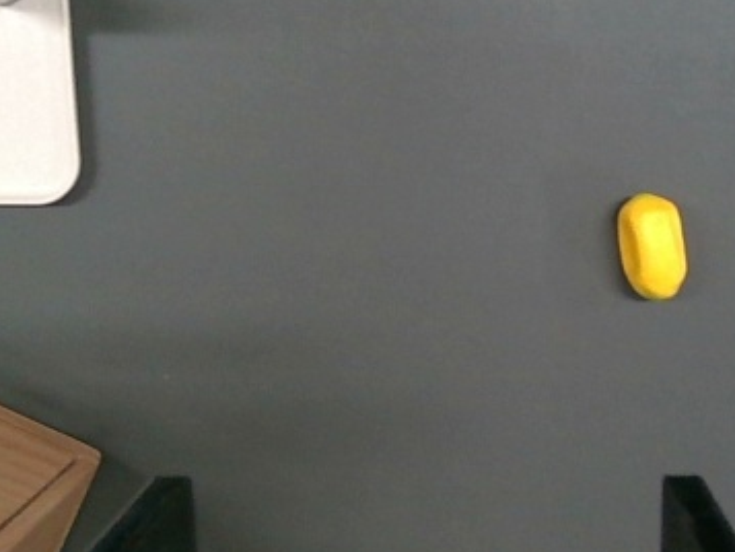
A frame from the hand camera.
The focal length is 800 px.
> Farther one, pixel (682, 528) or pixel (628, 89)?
Pixel (628, 89) is more distant.
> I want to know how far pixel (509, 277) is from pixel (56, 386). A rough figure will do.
approx 15 inches
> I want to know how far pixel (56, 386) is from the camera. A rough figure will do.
About 27 inches.
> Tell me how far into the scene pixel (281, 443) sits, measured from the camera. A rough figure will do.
Its depth is about 27 inches.
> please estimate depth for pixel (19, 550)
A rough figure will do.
Estimated at 23 inches.
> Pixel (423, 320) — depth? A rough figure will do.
It's roughly 25 inches from the lens.
